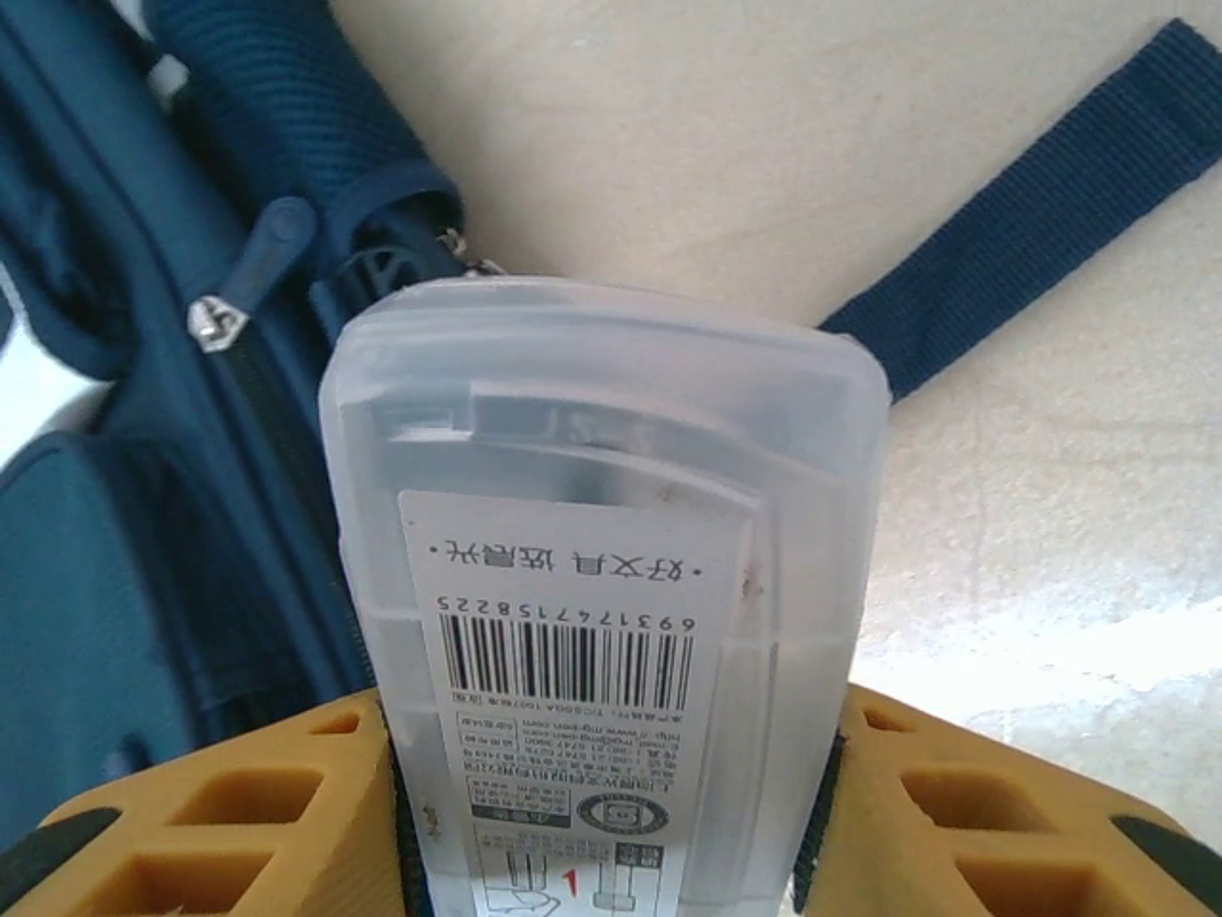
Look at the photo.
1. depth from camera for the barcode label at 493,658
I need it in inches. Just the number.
2.6
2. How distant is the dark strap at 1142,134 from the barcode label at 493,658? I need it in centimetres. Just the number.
14.6
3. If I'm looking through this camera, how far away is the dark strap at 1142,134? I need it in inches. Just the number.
5.2
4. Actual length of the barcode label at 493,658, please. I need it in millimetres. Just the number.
22
